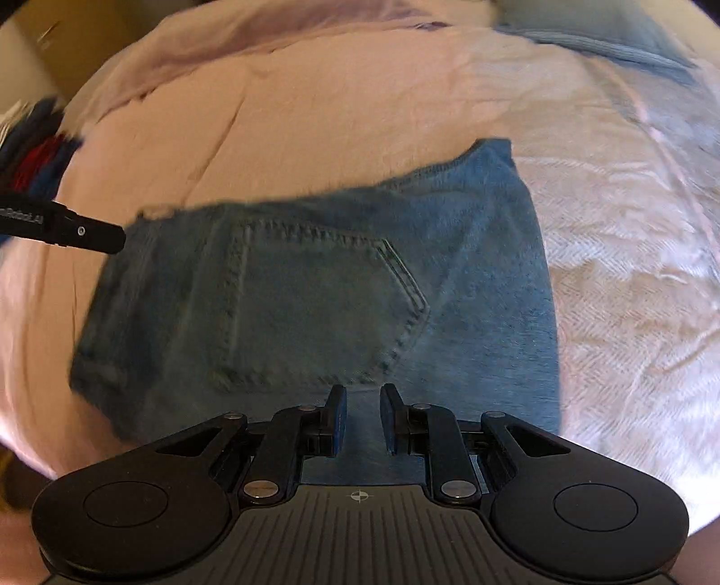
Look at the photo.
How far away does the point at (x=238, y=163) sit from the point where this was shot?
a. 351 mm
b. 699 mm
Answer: a
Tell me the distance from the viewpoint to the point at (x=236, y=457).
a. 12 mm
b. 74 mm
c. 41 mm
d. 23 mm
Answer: b
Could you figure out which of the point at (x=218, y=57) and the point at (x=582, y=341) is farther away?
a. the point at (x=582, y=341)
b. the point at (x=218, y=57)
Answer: b
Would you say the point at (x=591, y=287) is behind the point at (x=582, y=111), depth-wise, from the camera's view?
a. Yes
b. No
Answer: b
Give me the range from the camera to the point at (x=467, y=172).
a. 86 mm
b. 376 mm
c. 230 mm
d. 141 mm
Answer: c
